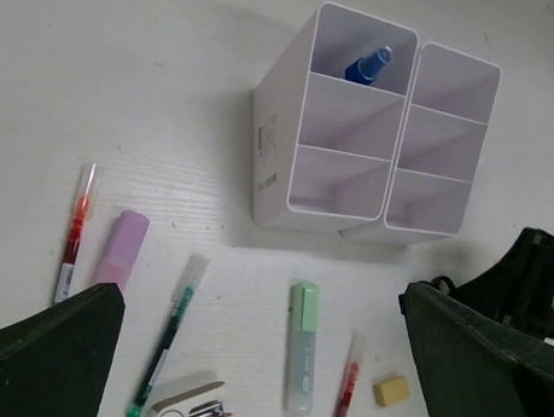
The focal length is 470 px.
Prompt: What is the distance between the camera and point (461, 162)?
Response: 45.9 centimetres

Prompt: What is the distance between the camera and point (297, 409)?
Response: 40.5 centimetres

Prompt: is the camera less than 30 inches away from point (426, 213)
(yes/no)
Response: Yes

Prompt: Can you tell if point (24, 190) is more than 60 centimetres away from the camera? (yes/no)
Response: No

